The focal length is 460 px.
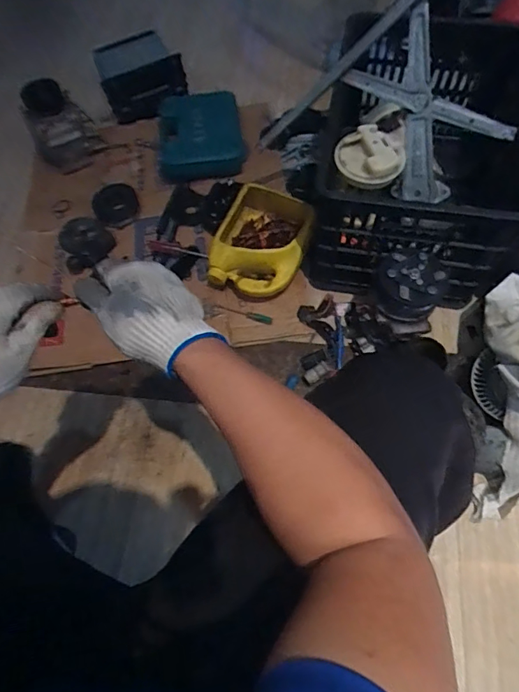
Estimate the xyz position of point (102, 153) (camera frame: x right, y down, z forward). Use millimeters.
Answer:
(-362, -444, 1054)

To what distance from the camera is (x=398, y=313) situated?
770 millimetres

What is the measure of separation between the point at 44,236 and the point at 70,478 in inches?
20.72

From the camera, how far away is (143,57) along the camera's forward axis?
1.004 metres

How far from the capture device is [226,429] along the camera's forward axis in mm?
356

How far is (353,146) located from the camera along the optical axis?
804 millimetres

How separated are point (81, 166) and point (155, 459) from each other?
0.708 metres

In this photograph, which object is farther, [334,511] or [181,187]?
[181,187]

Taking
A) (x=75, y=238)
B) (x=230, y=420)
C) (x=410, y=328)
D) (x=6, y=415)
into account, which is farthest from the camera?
(x=75, y=238)

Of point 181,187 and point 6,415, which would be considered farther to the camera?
point 181,187

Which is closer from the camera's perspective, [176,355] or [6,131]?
[176,355]

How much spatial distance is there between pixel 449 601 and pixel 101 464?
62.9 cm

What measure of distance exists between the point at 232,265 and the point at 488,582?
695 mm

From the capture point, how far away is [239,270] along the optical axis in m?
0.895

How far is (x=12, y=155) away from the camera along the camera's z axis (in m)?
1.052

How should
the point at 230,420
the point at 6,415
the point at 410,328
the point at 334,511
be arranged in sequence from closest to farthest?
the point at 334,511
the point at 230,420
the point at 410,328
the point at 6,415

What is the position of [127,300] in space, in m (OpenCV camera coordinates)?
(-0.109, -0.038, 0.377)

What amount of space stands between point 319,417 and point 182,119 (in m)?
0.946

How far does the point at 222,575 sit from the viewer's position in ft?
1.347

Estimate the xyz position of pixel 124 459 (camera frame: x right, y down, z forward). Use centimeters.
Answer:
(-24.5, 20.5, 83.1)

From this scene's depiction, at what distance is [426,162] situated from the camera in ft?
2.855

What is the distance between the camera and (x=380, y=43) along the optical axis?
98.3 centimetres

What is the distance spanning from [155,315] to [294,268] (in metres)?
0.571
